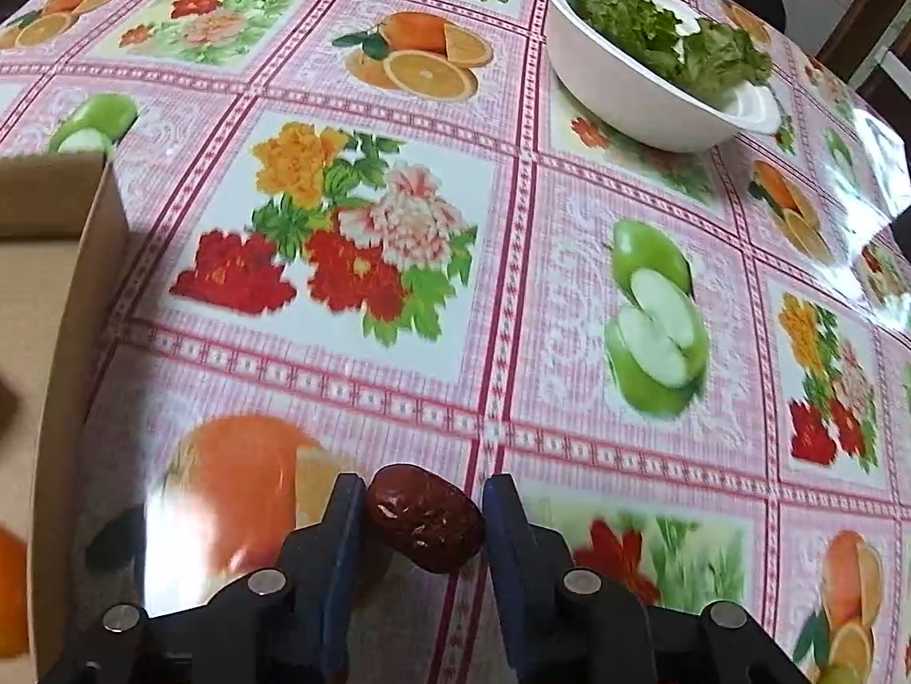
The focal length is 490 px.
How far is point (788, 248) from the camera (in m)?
0.219
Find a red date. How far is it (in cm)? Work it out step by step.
Position in the image: (426, 527)
Endpoints: (370, 483), (477, 552)
Size in the image = sqrt((477 - 370)**2 + (552 - 483)**2) = 127 px
Real size ~ 3.1 cm
Depth = focal length * real size / size in the image = 490 * 3.1 / 127 = 12.0 cm
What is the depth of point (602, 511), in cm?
14.0
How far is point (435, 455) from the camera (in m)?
0.138
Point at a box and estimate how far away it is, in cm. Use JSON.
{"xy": [85, 318], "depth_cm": 11.0}
